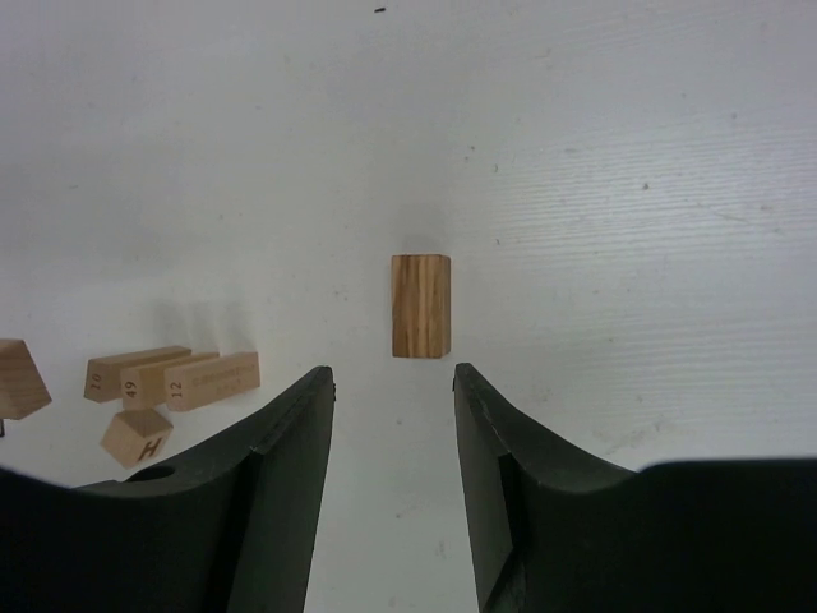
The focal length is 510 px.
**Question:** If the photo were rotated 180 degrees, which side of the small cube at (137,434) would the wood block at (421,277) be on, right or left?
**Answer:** left

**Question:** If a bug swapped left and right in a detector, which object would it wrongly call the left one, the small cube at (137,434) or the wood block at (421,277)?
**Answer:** the wood block

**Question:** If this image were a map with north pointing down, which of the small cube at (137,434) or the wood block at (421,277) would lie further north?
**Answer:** the small cube

